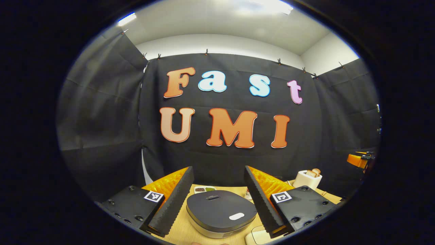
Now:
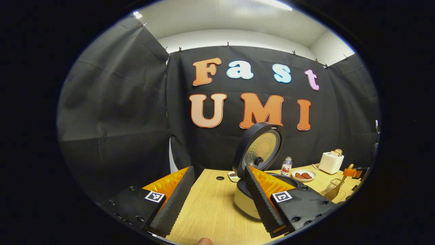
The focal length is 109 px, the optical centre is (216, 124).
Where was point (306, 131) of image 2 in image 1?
[281, 149]
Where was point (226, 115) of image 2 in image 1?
[193, 131]
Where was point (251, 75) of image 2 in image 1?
[224, 87]
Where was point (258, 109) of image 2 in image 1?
[227, 126]
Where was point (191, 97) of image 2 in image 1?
[161, 110]
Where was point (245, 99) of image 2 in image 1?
[213, 115]
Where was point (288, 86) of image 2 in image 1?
[264, 100]
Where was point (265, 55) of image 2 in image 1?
[244, 65]
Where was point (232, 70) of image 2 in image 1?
[204, 81]
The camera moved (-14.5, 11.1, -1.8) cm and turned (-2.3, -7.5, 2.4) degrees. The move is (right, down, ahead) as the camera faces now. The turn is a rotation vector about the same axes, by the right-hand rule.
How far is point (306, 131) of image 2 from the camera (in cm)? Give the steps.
Match in image 1: (281, 149)
Lens distortion: too large to triangulate
Depth by eye ≈ 73.7 cm
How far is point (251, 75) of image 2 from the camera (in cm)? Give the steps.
Match in image 1: (224, 87)
Lens distortion: too large to triangulate
Depth by eye ≈ 82.4 cm
